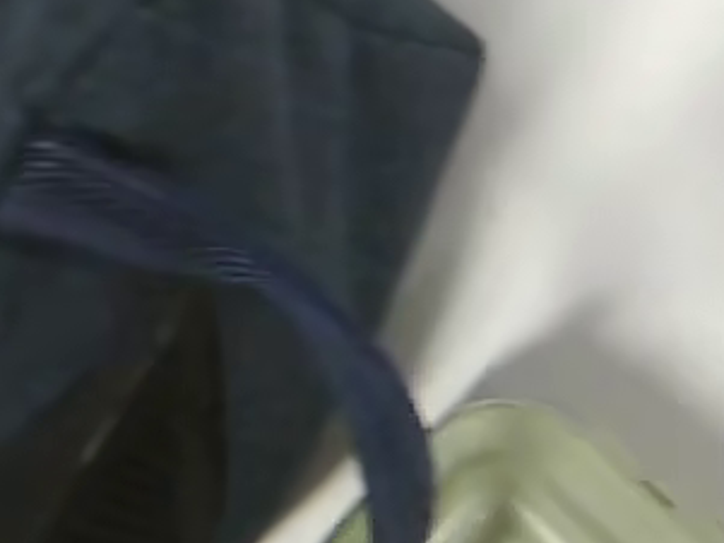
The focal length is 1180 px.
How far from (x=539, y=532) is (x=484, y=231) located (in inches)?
3.86

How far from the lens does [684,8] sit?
34.1 centimetres

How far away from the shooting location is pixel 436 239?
36.2 centimetres

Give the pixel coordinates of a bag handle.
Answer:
(369, 416)

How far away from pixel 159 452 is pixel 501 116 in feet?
0.876

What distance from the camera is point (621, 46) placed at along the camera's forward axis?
1.137 feet

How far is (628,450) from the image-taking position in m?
0.340

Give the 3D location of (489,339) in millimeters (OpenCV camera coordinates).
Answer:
(38, 21, 355)

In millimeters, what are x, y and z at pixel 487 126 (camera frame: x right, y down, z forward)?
(38, -44, 359)

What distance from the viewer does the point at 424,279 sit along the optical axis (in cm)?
36.2

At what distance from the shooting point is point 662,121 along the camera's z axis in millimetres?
342

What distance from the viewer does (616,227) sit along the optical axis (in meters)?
0.345

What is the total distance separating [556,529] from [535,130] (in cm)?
12.1

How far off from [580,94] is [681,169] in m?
0.038

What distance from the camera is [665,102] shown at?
0.342 meters
